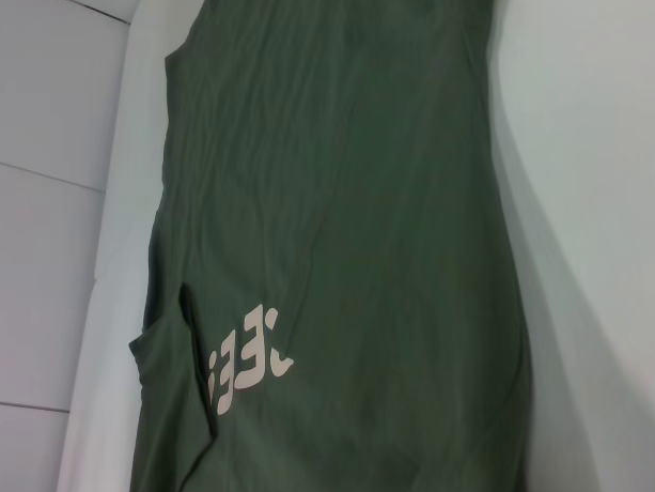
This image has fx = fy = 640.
the depth at the shirt seen at [356, 204] in centimeters? Leave out the unit.
Answer:
34.1
Please tell me the depth of the surface at [111, 232] as seen from the camera. I need it in centimeters. Leave out the unit.
Answer:
99.5
which is deeper the surface at [421, 90] or the tiled floor seen at [35, 204]
Answer:
tiled floor seen at [35, 204]
Which one is closer to the lens, the surface at [636, 414] or the surface at [187, 321], in this image?
Answer:
surface at [636, 414]
Camera-to-surface at [286, 213] range in centimeters? Leave out the unit.
Answer:
42.4
Quick sanity check: the surface at [570, 133] more than 60 cm out from the camera?
Answer:
no
Please tell me the depth of the surface at [79, 399] as seen from the camera. I need it in centimeters. Leave out the unit.
Answer:
91.1
